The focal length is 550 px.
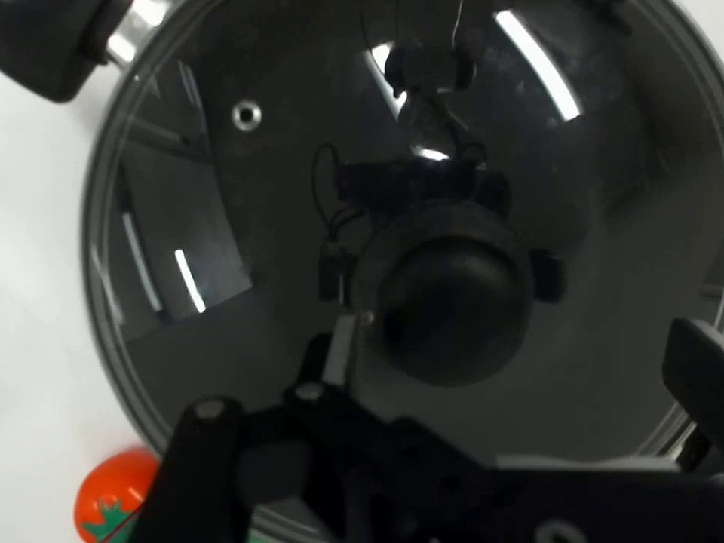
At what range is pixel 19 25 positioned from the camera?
0.633 feet

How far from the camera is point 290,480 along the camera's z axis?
0.12m

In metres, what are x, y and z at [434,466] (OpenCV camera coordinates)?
(0.012, 0.031, 0.088)

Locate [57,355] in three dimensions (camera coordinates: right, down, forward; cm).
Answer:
(-17.1, 4.8, 32.8)

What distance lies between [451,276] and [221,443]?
0.08 metres

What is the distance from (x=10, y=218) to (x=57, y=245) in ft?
0.09

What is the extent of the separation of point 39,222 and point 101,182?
0.13 metres

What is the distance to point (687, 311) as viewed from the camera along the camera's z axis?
0.20 m

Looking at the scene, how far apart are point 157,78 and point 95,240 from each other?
62mm

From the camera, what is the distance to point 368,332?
0.17 metres

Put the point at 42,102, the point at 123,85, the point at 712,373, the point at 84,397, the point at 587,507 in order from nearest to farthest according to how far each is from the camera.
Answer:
the point at 587,507
the point at 712,373
the point at 123,85
the point at 42,102
the point at 84,397

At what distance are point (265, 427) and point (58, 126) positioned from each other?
0.837ft

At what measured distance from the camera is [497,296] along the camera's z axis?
0.16 meters

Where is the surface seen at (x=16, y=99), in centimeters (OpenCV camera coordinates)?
(-17.5, -8.8, 29.8)

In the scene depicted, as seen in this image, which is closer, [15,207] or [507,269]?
[507,269]

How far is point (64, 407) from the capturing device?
33.5 cm

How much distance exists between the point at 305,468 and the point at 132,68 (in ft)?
0.51

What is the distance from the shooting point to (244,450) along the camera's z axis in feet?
0.34

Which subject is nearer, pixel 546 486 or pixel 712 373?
pixel 546 486

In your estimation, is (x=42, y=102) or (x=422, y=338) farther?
(x=42, y=102)

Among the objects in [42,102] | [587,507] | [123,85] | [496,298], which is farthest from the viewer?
[42,102]

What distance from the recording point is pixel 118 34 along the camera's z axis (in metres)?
0.20

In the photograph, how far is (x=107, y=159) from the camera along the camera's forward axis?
0.21 meters
